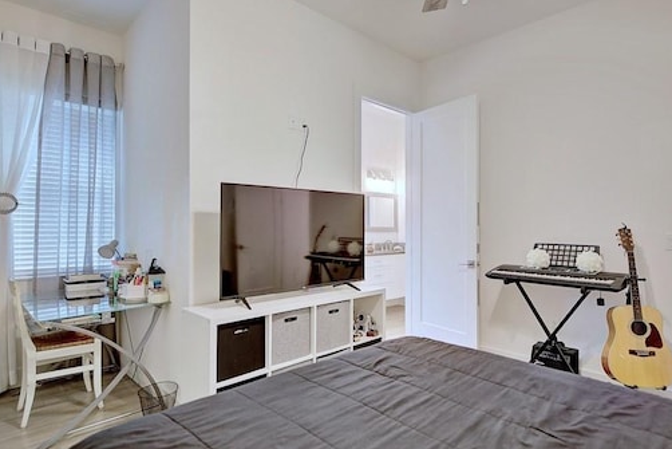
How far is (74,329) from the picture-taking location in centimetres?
243

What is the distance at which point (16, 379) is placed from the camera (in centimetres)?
314

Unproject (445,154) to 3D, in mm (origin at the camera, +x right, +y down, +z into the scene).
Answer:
(1018, -645, 3698)

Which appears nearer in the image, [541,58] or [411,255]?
[541,58]

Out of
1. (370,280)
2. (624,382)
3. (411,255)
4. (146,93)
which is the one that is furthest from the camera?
(370,280)

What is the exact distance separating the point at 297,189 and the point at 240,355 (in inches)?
45.4

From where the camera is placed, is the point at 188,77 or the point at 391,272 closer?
the point at 188,77

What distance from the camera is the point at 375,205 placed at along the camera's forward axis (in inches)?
233

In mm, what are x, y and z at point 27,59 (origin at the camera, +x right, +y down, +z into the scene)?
(-2296, -1234, 3197)

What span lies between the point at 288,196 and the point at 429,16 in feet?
6.22

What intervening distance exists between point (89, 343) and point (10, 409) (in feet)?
2.14

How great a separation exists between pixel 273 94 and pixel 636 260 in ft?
9.38

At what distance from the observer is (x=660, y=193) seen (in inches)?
104

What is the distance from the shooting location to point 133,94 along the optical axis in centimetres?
343

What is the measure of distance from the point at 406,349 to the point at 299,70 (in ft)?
7.56

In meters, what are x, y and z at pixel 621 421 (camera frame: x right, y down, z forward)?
(0.81, 0.56, 1.11)

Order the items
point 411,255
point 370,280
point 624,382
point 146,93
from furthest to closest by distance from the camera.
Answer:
point 370,280 → point 411,255 → point 146,93 → point 624,382

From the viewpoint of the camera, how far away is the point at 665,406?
1187 mm

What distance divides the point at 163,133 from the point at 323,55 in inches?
54.8

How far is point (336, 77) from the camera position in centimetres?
343

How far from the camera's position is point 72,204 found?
11.0 feet

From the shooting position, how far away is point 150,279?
2817 millimetres
